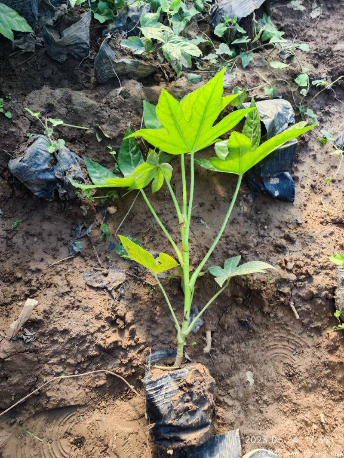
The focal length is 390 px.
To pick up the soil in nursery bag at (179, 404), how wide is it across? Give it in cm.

7.2 centimeters

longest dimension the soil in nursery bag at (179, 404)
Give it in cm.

Around 10.2 centimeters long.

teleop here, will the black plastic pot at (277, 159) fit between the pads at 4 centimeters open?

No

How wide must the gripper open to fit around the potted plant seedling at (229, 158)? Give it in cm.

roughly 25.7 centimeters

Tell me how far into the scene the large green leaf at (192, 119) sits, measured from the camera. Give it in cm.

I'd estimate 43.9 centimeters.

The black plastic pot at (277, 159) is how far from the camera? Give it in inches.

Approximately 22.3 inches.

